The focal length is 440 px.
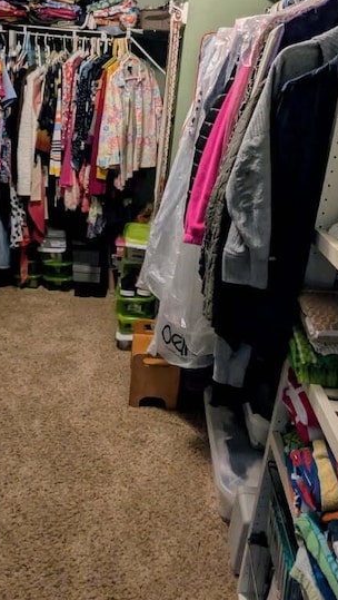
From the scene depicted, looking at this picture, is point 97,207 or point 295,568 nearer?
point 295,568

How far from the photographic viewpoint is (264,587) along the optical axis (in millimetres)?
1370

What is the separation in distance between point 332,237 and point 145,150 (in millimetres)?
2005

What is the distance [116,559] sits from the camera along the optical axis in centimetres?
147

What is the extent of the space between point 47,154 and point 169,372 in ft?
5.24

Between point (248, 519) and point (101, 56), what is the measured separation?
8.20 ft

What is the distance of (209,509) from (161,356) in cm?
56

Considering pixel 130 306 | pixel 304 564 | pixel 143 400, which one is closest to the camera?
pixel 304 564

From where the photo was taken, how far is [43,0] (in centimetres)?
254

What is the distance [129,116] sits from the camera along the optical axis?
2567mm

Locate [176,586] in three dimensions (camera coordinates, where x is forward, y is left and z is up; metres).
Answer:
(1.43, -0.01, -0.81)

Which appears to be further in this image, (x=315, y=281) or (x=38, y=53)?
(x=38, y=53)

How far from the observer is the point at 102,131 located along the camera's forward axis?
2.51 m

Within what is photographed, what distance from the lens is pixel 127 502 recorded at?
1.65 meters

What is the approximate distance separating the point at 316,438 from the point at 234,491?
0.65 meters

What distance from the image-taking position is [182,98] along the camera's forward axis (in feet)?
6.69

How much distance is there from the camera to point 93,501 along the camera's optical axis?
164cm

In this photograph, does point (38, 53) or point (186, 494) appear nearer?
point (186, 494)

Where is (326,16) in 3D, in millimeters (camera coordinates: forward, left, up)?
(985, -368, 678)

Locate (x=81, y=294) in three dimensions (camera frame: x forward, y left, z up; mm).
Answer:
(3045, 626, 71)

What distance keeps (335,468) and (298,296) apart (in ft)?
1.15

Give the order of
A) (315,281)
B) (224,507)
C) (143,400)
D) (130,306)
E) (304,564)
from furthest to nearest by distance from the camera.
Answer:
(130,306) > (143,400) > (224,507) > (315,281) > (304,564)

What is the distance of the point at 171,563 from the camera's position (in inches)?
58.7
